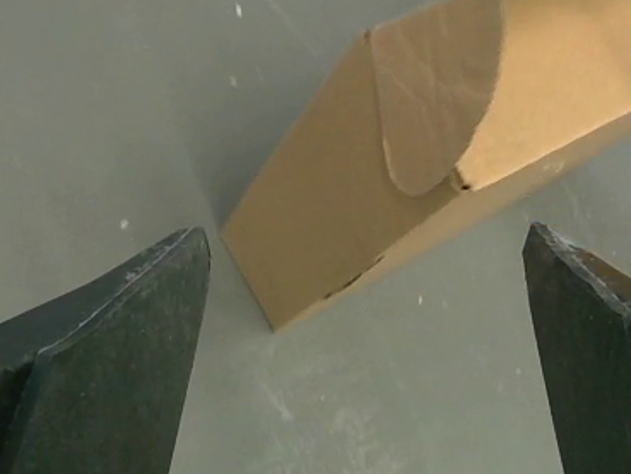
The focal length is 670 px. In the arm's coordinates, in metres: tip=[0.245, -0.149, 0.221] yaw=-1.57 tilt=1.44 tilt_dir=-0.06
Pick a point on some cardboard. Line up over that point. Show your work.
Cardboard: at (465, 103)
Spot straight below the gripper: (188, 411)
Gap right in the image: about 0.034 m
Gap up in the image: about 0.052 m
Image right, in the arm's axes = (cos(yaw), sin(yaw)) = (cos(-1.57), sin(-1.57)) = (0.001, -1.000)
Image up, in the arm's axes = (-sin(yaw), cos(yaw)) = (1.000, 0.001)
Move = gap right * image right + gap up * image up = 0.034 * (0.001, -1.000) + 0.052 * (1.000, 0.001) = (0.052, -0.034) m
Target = tip + move = (0.245, -0.149) + (0.052, -0.034) = (0.297, -0.183) m
Distance to move = sqrt(0.052^2 + (-0.034)^2) = 0.062 m
Lined up to begin with (within 0.02 m)? 0.062 >= 0.02, so no
